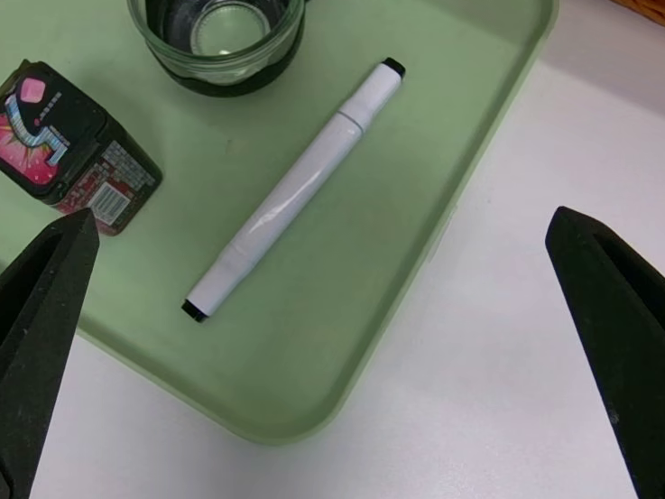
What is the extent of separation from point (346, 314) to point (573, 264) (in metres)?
0.169

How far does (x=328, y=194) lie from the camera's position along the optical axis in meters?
0.284

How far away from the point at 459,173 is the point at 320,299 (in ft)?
0.294

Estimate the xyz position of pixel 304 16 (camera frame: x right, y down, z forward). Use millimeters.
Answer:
(-14, -108, 273)

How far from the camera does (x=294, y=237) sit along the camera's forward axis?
0.280 m

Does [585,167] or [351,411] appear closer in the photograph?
[351,411]

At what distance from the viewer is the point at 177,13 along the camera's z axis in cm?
27.7

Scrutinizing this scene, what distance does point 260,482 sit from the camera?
10.32 inches

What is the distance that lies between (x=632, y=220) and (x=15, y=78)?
27.4 centimetres

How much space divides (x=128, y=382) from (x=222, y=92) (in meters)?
0.143

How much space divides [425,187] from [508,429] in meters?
0.117

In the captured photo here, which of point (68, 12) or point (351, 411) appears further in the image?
point (68, 12)

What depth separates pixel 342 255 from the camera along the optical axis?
27.9 centimetres

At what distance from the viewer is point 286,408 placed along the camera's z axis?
267mm

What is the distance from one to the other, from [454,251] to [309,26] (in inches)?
5.29

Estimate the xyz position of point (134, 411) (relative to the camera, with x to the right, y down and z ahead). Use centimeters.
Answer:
(-9.3, 7.6, 26.5)

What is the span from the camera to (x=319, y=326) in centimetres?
27.3

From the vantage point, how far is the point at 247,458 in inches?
10.38

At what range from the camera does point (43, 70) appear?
0.206 metres

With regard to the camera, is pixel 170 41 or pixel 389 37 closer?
pixel 170 41

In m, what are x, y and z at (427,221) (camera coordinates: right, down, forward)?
(0.044, -0.013, 0.283)
